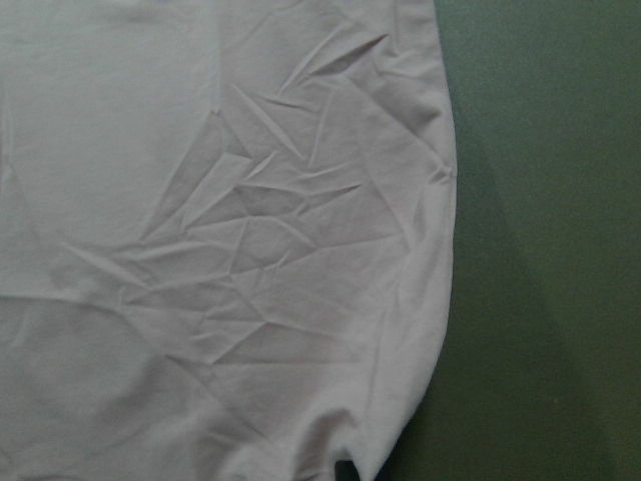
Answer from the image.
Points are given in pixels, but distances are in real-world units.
From the spot at (x=579, y=162) to the spot at (x=120, y=329) it is 0.221 m.
The real-world distance between the spot at (x=417, y=167) and the spot at (x=264, y=239) is approximately 0.077 m.
As the crow flies, the spot at (x=172, y=231) to the spot at (x=283, y=261) is 0.056 m.
The distance between the lens and the spot at (x=579, y=162) is 0.202 m.
